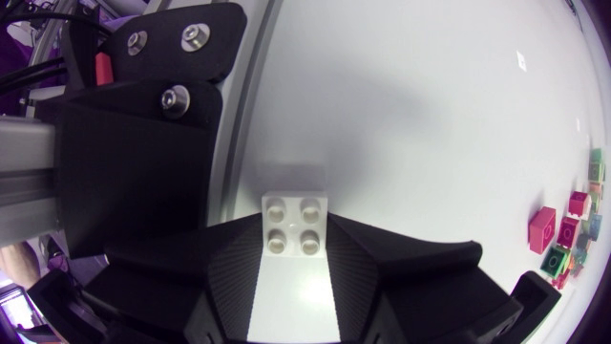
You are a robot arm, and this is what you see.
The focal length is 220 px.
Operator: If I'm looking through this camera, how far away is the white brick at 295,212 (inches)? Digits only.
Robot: 3.8
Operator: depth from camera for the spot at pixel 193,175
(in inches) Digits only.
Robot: 2.8
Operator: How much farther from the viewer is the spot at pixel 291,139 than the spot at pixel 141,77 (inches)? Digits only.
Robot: 1.6
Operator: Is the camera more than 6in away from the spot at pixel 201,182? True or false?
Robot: False.
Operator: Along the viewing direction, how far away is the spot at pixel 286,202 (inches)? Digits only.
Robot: 3.8
